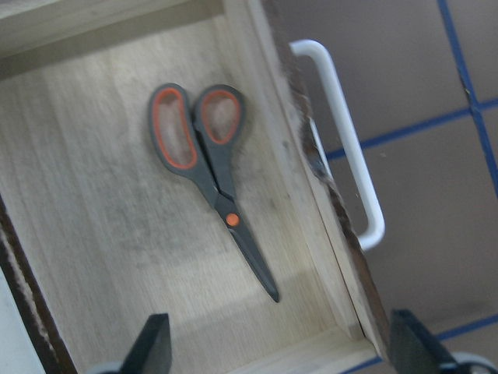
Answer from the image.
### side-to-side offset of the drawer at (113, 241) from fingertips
Left 4.8 inches

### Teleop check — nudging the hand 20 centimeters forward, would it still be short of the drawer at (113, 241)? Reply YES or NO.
NO

